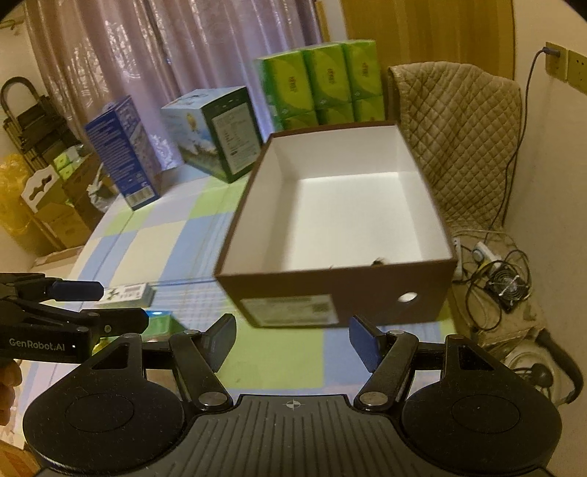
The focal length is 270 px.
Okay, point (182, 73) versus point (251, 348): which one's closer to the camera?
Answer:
Point (251, 348)
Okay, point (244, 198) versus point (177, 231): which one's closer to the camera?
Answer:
Point (244, 198)
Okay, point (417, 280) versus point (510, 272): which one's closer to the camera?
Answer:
Point (417, 280)
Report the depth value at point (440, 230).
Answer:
25.8 cm
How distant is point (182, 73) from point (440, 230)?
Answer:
142.6 cm
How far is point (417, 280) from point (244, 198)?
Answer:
24.1 cm
